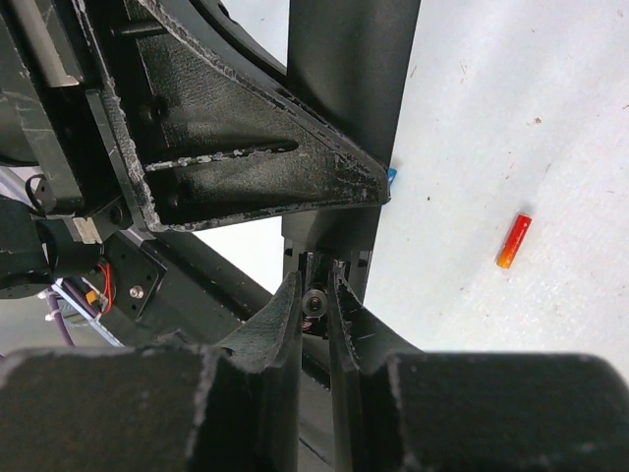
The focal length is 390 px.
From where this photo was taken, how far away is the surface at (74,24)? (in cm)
Approximately 10.0 cm
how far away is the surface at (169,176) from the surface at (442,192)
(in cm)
Approximately 24.3 cm
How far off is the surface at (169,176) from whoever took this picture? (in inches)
Approximately 5.3 in
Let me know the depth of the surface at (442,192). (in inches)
Approximately 12.6 in
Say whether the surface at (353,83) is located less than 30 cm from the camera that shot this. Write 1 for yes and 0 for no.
1
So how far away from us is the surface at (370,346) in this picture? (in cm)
Approximately 7.9 cm
